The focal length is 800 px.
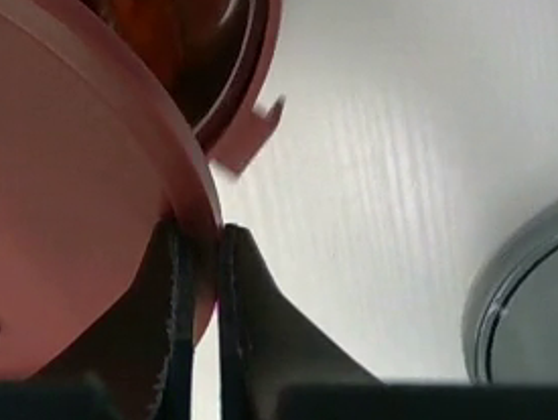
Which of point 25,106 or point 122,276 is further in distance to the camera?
point 122,276

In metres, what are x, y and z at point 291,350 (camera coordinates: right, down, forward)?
(0.001, 0.015, 0.089)

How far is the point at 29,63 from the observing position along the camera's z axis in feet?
0.391

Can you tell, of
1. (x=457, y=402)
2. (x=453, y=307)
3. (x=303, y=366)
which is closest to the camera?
(x=457, y=402)

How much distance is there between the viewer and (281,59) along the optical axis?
0.297 metres

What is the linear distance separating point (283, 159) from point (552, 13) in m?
0.112

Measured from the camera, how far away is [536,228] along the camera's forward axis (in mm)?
314

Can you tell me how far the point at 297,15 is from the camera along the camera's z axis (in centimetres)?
28.9

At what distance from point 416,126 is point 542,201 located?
0.058 meters

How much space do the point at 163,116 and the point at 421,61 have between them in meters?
0.190

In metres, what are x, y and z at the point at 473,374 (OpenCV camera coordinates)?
(0.080, 0.067, 0.341)

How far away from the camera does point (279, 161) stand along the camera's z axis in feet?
1.034

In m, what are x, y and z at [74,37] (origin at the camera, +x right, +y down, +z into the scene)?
(-0.029, -0.025, 0.111)

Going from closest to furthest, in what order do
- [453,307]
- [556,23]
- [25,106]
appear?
[25,106] < [556,23] < [453,307]

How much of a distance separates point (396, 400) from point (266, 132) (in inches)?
7.08

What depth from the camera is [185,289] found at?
110 mm

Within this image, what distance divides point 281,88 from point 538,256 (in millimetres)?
117

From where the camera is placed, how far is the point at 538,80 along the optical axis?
0.969 ft

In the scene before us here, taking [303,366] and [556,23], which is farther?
[556,23]

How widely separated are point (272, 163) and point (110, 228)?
17.5 centimetres

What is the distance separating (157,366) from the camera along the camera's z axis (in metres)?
0.083

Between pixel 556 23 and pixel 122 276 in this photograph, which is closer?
pixel 122 276

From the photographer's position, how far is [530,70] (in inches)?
11.57
